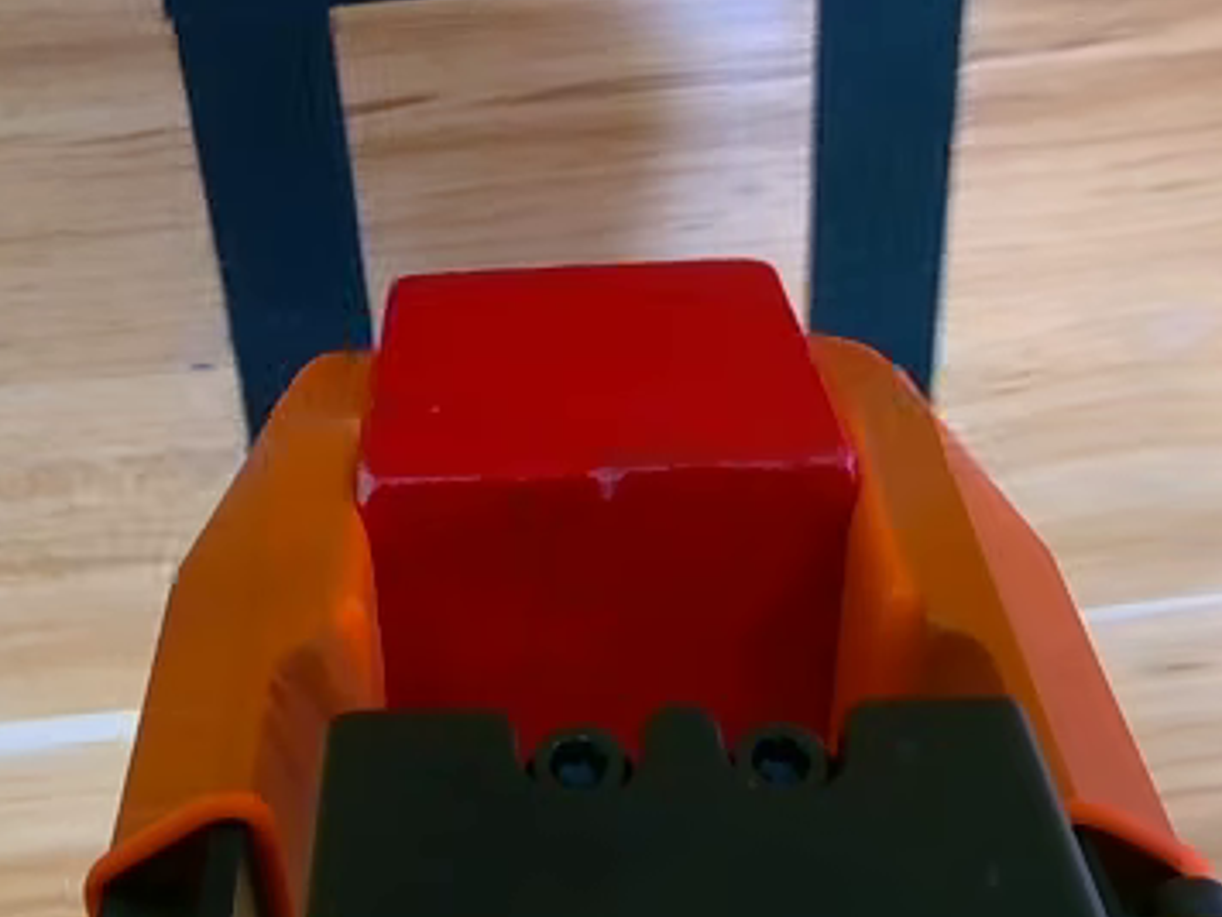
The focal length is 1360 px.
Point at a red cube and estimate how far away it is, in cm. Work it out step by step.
Position in the image: (605, 465)
Edge pixels: (362, 513), (856, 495)
Apparent size = sqrt((856 - 362)^2 + (513 - 495)^2) = 494 px
Actual size: about 3.9 cm
Depth = focal length * actual size / apparent size = 1360 * 3.9 / 494 = 10.7 cm
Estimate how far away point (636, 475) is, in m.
0.106
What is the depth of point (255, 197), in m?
0.181
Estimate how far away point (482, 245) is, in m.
0.186
